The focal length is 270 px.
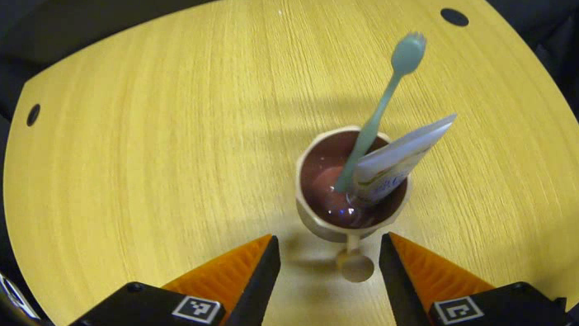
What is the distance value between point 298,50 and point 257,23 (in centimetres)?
7.9

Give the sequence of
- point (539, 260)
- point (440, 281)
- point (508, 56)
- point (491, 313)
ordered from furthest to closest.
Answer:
point (508, 56) → point (539, 260) → point (440, 281) → point (491, 313)

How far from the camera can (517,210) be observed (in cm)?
18.9

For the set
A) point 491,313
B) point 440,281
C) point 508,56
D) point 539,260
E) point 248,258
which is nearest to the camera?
point 491,313

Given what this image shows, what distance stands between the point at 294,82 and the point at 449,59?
19.7cm

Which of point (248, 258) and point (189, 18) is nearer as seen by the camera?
point (248, 258)

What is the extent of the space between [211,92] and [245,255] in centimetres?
20.8

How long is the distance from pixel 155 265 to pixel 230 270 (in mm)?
165

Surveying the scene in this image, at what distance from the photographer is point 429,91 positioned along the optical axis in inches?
9.63

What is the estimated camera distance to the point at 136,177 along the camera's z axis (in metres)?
0.25

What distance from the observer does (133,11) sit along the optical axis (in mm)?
289

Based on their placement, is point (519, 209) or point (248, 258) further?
point (519, 209)

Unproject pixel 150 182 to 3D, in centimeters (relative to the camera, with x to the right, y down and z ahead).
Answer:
(-14.5, 2.6, 24.7)

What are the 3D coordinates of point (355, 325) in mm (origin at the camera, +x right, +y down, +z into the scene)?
(46, 157, 178)

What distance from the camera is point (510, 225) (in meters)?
0.18

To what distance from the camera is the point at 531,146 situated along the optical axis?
208 mm

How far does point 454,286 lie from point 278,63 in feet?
0.90

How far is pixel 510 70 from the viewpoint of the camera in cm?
24.3

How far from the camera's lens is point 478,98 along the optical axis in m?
0.23

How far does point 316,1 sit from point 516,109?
1.022 ft

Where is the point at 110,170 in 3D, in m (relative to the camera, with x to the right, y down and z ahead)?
(-0.213, 0.016, 0.259)

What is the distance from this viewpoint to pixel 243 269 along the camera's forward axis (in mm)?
112
